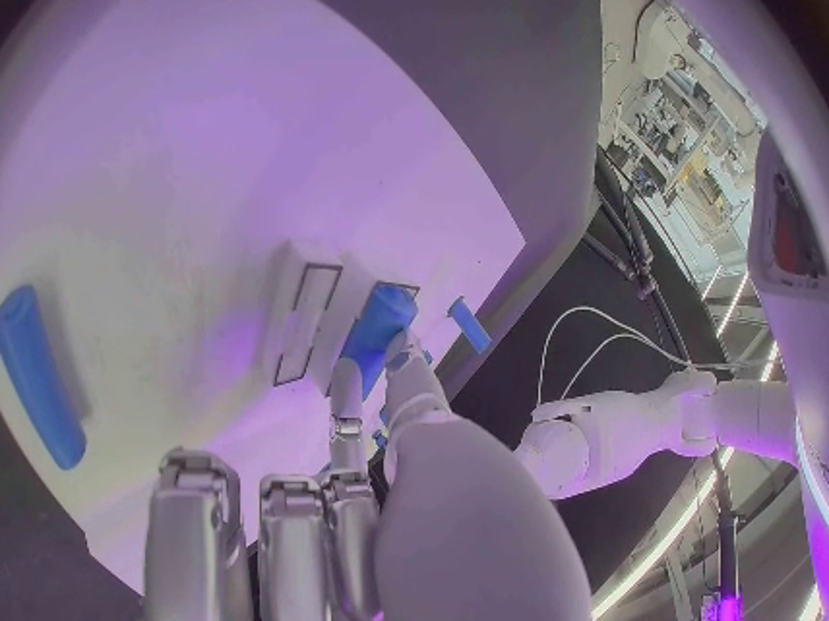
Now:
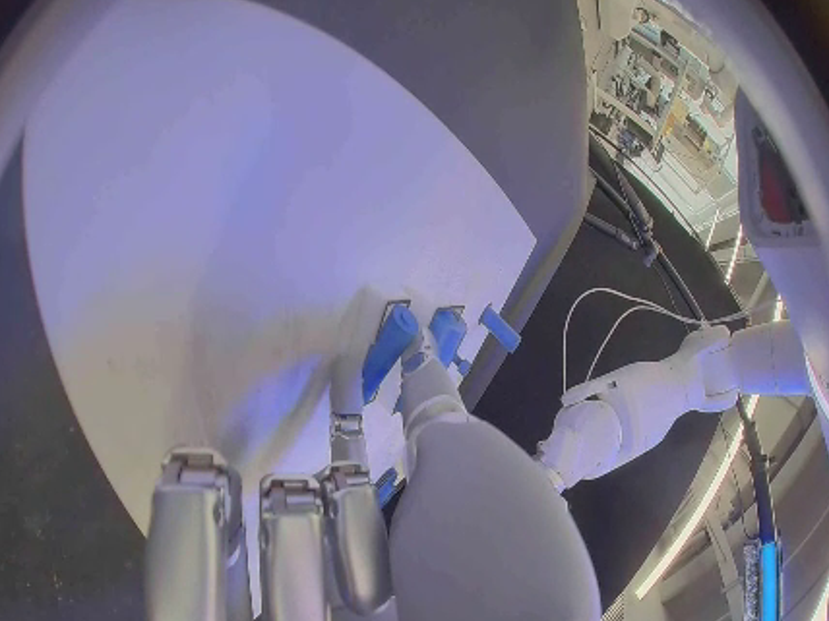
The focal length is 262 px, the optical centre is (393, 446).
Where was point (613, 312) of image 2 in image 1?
[598, 334]
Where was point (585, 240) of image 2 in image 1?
[581, 261]
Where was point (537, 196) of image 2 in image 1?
[530, 194]
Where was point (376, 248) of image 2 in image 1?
[304, 205]
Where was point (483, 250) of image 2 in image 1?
[456, 235]
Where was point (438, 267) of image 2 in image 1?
[394, 242]
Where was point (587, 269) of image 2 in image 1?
[579, 290]
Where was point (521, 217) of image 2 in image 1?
[509, 212]
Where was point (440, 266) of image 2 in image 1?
[397, 241]
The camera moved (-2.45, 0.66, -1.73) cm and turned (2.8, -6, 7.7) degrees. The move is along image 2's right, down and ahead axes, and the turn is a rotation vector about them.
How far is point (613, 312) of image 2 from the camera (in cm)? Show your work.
In image 1: (598, 334)
Lens distortion: too large to triangulate
Depth by eye ≈ 50.8 cm
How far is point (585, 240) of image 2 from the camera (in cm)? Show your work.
In image 1: (581, 261)
Lens distortion: too large to triangulate
Depth by eye ≈ 49.3 cm
